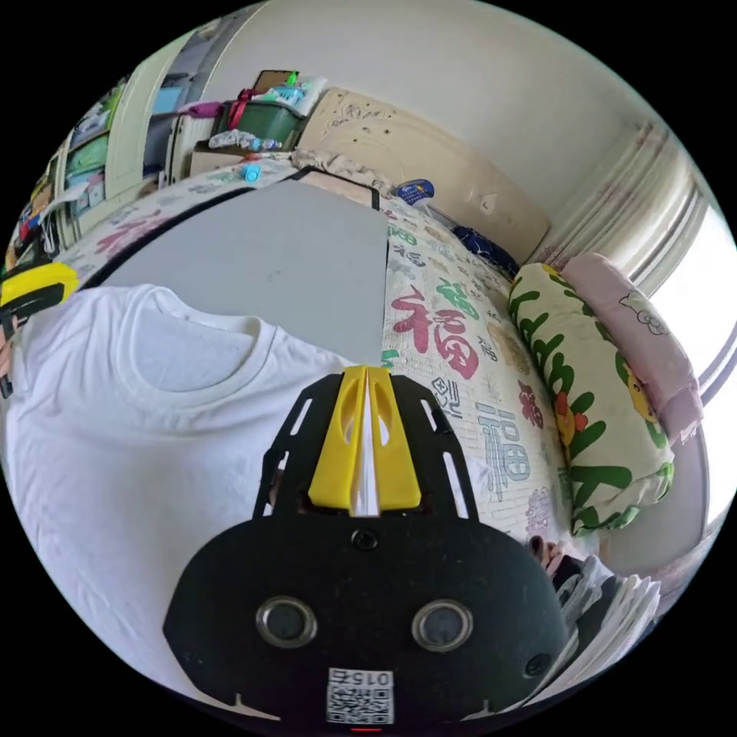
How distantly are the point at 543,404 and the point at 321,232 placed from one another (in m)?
0.775

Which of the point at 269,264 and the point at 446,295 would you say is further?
the point at 446,295

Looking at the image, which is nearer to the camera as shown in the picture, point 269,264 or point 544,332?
point 269,264

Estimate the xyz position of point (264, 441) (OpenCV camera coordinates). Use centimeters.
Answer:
(-9.9, 6.2, 18.3)

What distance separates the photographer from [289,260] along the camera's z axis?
346mm

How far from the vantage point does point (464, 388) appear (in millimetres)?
365

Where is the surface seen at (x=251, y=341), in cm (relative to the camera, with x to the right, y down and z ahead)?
(-13.1, -3.7, 21.6)

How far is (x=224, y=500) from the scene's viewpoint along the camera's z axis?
0.143 meters

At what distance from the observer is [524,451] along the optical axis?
35.6 cm

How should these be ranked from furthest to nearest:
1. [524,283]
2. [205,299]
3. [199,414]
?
[524,283] > [205,299] > [199,414]

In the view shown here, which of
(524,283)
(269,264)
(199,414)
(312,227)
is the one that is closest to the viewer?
(199,414)

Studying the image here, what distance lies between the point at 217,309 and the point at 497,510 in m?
0.490

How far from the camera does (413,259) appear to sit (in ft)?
1.983

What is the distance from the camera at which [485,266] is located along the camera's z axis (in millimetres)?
1101

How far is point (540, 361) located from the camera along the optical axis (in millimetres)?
601

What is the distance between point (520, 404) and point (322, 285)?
504mm

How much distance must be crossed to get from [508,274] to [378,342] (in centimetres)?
154.7

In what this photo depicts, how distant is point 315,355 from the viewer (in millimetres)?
253

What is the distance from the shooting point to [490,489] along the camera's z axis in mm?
275

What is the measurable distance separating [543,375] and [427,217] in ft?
3.765

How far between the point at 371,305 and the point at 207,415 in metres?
0.300

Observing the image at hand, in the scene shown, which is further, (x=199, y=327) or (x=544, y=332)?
(x=544, y=332)

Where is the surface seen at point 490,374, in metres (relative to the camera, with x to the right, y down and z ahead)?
(0.270, -0.002, 0.439)
